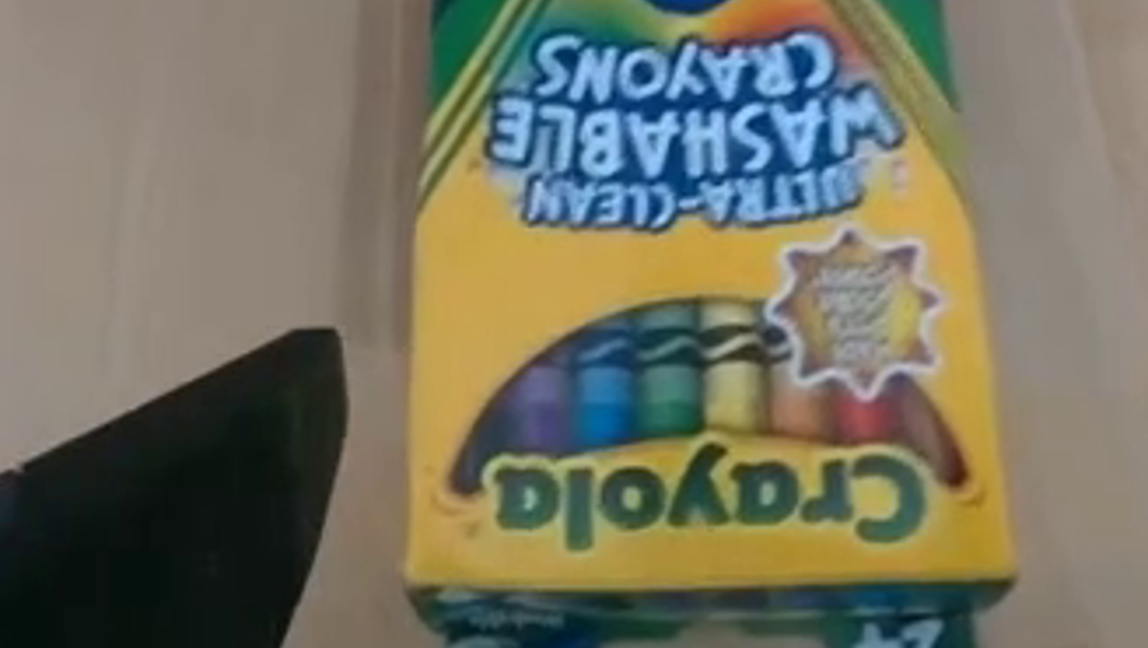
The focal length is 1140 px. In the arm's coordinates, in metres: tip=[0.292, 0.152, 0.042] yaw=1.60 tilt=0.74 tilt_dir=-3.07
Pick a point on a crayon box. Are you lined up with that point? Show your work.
Crayon box: at (705, 422)
Where the gripper would land, going straight down: (742, 421)
Offset right in the image: about -0.005 m
Offset up in the image: about 0.000 m
Image right, in the arm's axes = (cos(yaw), sin(yaw)) = (cos(1.60), sin(1.60)) = (-0.029, 1.000)
Image up, in the arm's axes = (-sin(yaw), cos(yaw)) = (-1.000, -0.029)
Move = offset right * image right + offset up * image up = -0.005 * (-0.029, 1.000) + 0.000 * (-1.000, -0.029) = (0.000, -0.005) m
Goal = tip + move = (0.292, 0.152) + (0.000, -0.005) = (0.292, 0.147) m
Distance to move = sqrt(0.000^2 + (-0.005)^2) = 0.005 m
Lined up (within 0.02 m)? 0.005 < 0.02, so yes
